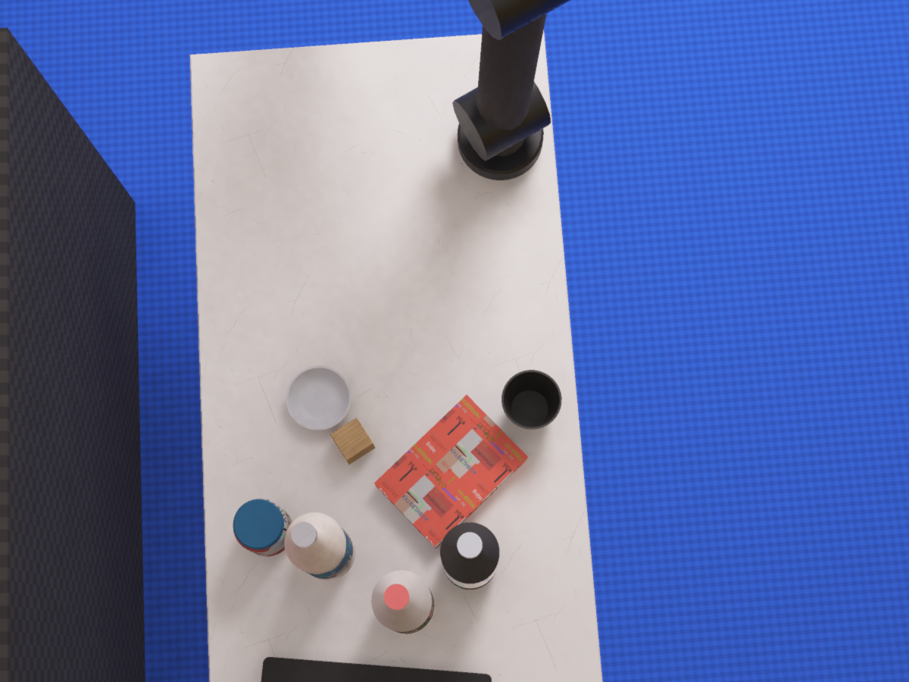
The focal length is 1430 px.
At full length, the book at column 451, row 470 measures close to 0.18 metres.
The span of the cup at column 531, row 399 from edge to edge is 0.08 metres.
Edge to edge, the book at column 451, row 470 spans 0.12 metres.
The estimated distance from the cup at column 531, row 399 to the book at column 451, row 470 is 0.16 metres.
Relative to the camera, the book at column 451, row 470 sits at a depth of 2.00 metres.
